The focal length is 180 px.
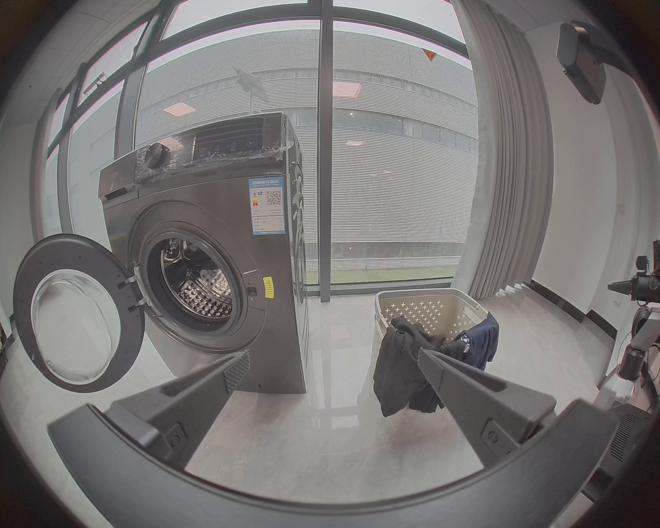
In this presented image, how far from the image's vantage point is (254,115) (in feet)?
0.844

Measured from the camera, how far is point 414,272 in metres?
1.334

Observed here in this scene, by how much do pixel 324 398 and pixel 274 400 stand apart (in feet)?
0.612

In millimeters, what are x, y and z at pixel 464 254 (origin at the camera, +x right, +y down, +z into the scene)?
(962, -60, 1094)

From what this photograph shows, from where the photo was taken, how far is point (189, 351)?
0.463 m

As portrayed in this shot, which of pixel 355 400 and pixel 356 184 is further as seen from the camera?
pixel 356 184

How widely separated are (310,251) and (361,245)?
346mm

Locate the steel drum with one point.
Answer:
[196,282]

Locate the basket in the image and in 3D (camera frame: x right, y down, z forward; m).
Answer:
(425, 306), at (0.377, 0.172, 0.642)

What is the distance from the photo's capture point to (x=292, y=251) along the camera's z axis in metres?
0.367

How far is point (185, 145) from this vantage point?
0.256 meters

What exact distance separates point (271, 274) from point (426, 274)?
1.347m

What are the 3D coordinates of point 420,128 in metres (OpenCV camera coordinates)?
(0.586, -0.876, 0.906)

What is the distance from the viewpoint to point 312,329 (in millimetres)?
922

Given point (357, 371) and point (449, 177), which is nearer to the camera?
point (357, 371)

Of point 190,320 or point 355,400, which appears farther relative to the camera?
point 355,400

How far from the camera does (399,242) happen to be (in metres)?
1.220

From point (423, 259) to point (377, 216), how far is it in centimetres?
53.2

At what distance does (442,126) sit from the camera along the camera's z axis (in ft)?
2.938
